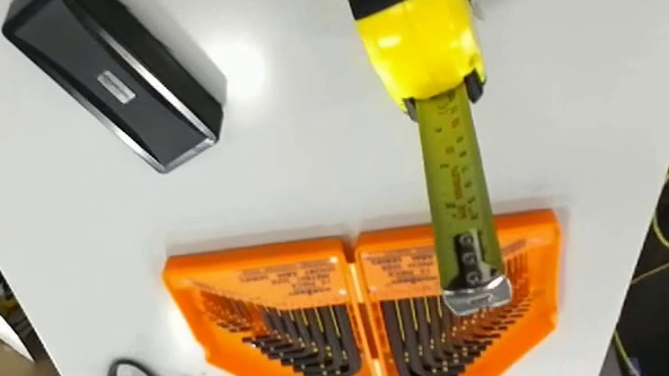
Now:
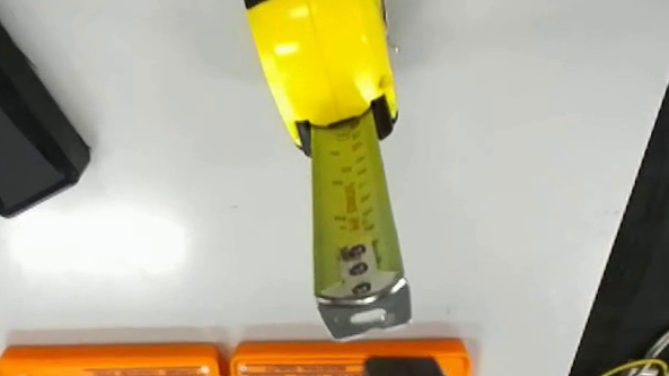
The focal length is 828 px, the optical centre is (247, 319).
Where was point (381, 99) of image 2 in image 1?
[472, 73]
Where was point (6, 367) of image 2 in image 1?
[171, 275]
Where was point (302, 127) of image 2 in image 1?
[408, 102]
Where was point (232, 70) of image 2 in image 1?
[337, 28]
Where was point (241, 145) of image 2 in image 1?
[349, 84]
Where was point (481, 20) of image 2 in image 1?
out of view
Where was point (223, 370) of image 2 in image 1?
[349, 258]
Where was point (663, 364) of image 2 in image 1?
out of view
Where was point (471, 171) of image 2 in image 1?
[551, 78]
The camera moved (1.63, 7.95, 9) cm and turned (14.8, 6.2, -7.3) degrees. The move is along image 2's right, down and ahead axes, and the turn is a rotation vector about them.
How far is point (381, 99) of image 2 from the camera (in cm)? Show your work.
Same point in image 1: (472, 73)
Lens distortion: small
Without the rotation = (472, 73) rotated by (-14.8, -6.2, 7.3) degrees = (386, 319)
Disparity in y = 319 - 99 = 220 px
Pixels from centre = 319 - 319 = 0 px
Depth = (focal length * move down - pixels from centre * move ahead) / disparity = (828 * 7.95 - 0 * 9) / 220 = (6582.6 - 0) / 220 = 6582.6 / 220 = 29.9 cm
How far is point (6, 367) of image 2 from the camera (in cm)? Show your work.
Same point in image 1: (171, 275)
Lens distortion: small
Without the rotation = (171, 275) rotated by (-14.8, -6.2, 7.3) degrees = (69, 476)
Disparity in y = 476 - 367 = 109 px
Pixels from centre = 476 - 319 = 157 px
Depth = (focal length * move down - pixels from centre * move ahead) / disparity = (828 * 7.95 - 157 * 9) / 109 = (6582.6 - 1413) / 109 = 5169.6 / 109 = 47.4 cm
